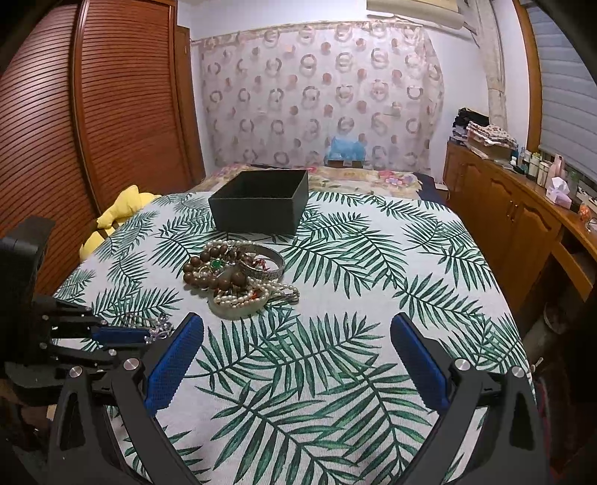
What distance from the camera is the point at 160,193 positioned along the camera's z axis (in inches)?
44.81

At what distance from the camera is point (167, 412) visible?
5.21 inches

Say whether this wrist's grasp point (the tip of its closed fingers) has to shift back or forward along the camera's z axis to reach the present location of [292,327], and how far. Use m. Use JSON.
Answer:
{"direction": "forward", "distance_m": 0.077}

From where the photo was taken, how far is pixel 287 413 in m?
0.140

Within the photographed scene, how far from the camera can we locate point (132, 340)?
161 millimetres

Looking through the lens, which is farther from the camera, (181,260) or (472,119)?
(472,119)

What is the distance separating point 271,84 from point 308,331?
88.39 inches

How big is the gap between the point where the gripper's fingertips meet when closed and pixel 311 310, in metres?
0.094

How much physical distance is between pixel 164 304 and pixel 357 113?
214.6 centimetres

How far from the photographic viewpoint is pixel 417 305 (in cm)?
21.0

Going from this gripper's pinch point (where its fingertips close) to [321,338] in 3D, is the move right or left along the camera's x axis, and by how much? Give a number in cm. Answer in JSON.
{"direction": "right", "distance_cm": 2.0}

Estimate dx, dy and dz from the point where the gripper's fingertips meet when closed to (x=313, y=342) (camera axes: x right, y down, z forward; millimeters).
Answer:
(13, 43, 62)

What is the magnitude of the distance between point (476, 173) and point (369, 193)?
0.986 metres

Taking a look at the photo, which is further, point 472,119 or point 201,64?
point 201,64

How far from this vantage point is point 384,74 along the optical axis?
1465 mm

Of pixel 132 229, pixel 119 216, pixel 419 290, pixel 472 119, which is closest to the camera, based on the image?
pixel 419 290

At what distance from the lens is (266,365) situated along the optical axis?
17.4 centimetres

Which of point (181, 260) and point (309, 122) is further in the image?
point (309, 122)

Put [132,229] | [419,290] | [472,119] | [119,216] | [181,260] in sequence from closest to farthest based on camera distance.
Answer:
[419,290] < [181,260] < [132,229] < [119,216] < [472,119]

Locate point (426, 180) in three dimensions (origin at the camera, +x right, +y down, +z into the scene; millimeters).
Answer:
(841, -464, 1274)

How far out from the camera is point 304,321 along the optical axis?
0.210 meters

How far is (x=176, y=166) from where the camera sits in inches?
48.76

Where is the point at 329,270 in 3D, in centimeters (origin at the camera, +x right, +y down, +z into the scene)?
(3.8, 2.1, 26.5)

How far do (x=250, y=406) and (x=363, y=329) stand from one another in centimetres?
11.9

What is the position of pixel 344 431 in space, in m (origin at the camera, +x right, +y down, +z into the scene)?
(0.034, 0.129, 0.125)

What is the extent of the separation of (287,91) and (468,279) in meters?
2.166

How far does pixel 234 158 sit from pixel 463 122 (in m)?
2.301
